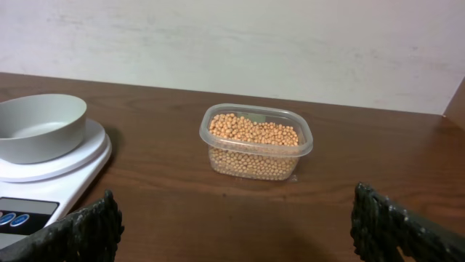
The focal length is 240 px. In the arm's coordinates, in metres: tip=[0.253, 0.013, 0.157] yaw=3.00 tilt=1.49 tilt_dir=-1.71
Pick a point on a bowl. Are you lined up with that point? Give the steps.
Bowl: pixel (42, 118)
Where the gripper would land, going straight down: below the picture
Gap right in the picture ~ -0.272 m
Gap up in the picture ~ 0.240 m
Picture right, in the arm's axes = (cos(yaw), sin(yaw)) = (cos(3.00), sin(3.00)) = (-0.990, 0.141)
Picture up, in the arm's axes = (-sin(yaw), cos(yaw)) = (-0.141, -0.990)
Move = gap right * picture right + gap up * picture up = -0.272 * (-0.990, 0.141) + 0.240 * (-0.141, -0.990) = (0.235, -0.276) m
Goal = tip + move = (0.253, 0.013) + (0.235, -0.276) = (0.488, -0.263) m
Distance to move = sqrt(0.235**2 + (-0.276)**2) = 0.362 m
Lined up (within 0.02 m)? 0.362 >= 0.02, so no
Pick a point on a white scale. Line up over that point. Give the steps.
White scale: pixel (42, 186)
Where the gripper would land, going straight down: below the picture
Gap right in the picture ~ -0.214 m
Gap up in the picture ~ 0.141 m
Picture right, in the arm's axes = (cos(yaw), sin(yaw)) = (cos(3.00), sin(3.00)) = (-0.990, 0.141)
Picture up, in the arm's axes = (-sin(yaw), cos(yaw)) = (-0.141, -0.990)
Move = gap right * picture right + gap up * picture up = -0.214 * (-0.990, 0.141) + 0.141 * (-0.141, -0.990) = (0.192, -0.170) m
Goal = tip + move = (0.253, 0.013) + (0.192, -0.170) = (0.445, -0.157) m
Distance to move = sqrt(0.192**2 + (-0.170)**2) = 0.256 m
Lined up already (within 0.02 m)? 0.256 >= 0.02, so no
